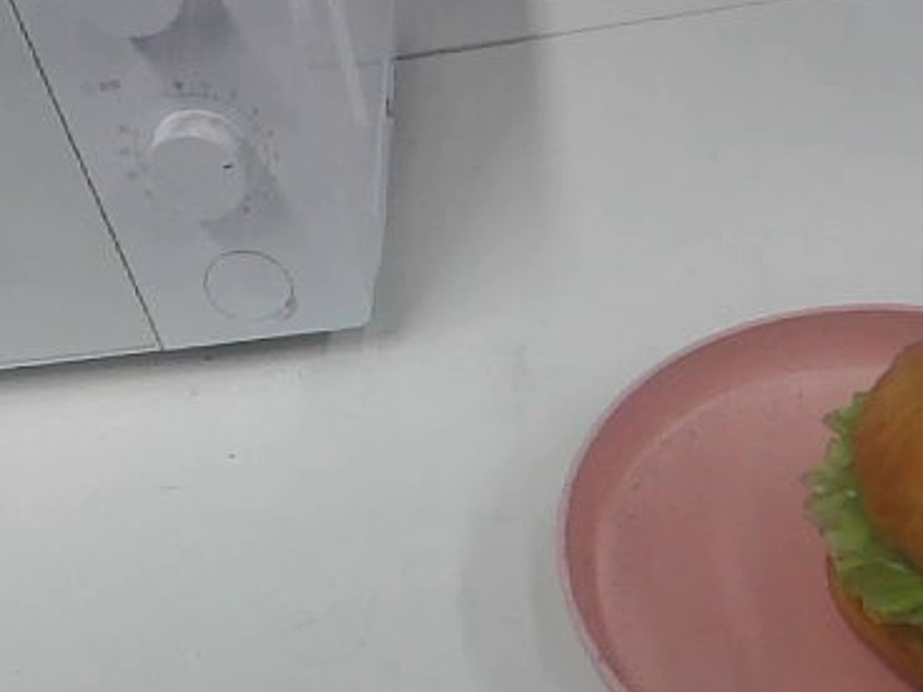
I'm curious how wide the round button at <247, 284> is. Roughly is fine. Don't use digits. three centimetres
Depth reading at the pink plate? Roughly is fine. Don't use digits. forty-four centimetres
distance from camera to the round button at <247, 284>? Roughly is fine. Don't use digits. fifty centimetres
